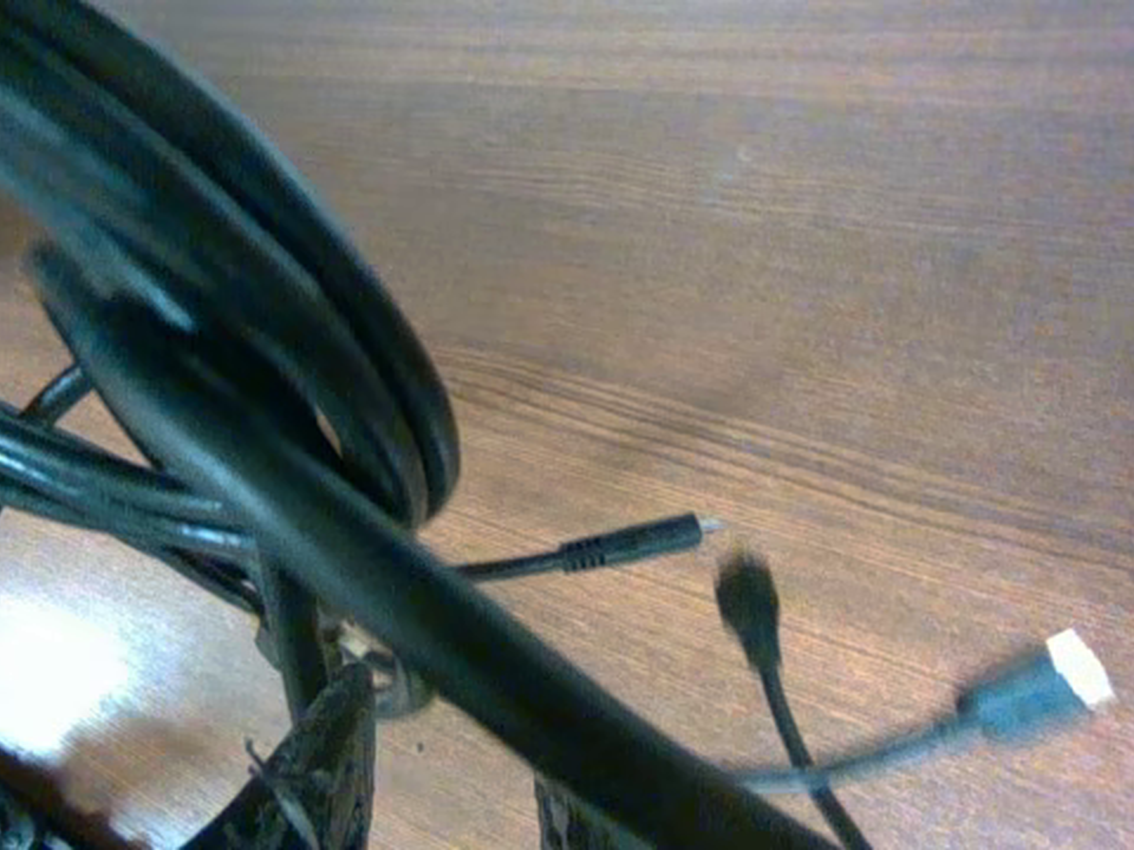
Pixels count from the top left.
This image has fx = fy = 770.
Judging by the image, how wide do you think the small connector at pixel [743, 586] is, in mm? That'd be about 28 millimeters.
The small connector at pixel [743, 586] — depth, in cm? Roughly 39.4 centimeters from the viewpoint.
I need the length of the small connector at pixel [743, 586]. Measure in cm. It measures roughly 5.8 centimeters.
